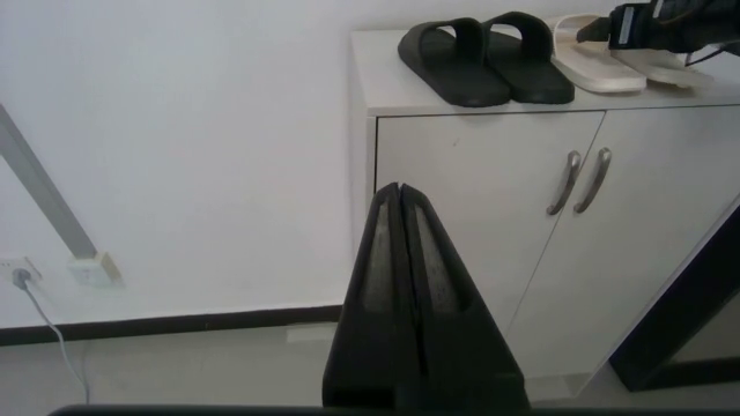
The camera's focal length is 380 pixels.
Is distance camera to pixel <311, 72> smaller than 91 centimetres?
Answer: Yes
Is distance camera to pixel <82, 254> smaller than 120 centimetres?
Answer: Yes
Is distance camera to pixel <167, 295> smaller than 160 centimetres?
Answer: Yes
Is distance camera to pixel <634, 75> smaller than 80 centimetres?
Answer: Yes
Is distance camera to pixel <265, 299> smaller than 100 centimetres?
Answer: Yes
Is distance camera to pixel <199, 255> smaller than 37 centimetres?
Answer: No
